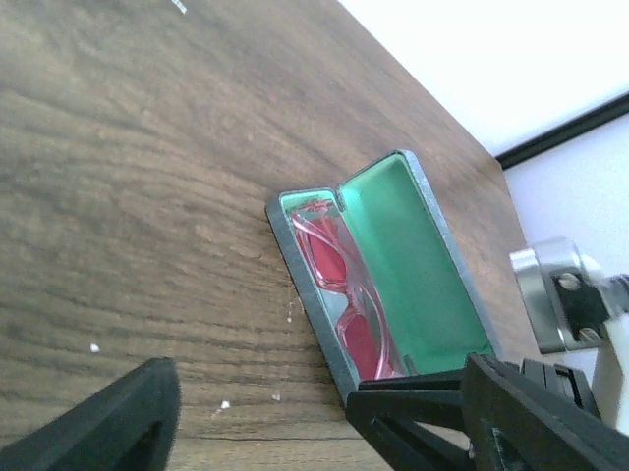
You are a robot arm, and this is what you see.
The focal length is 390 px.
so is the case left of the tool tip or what
Nope.
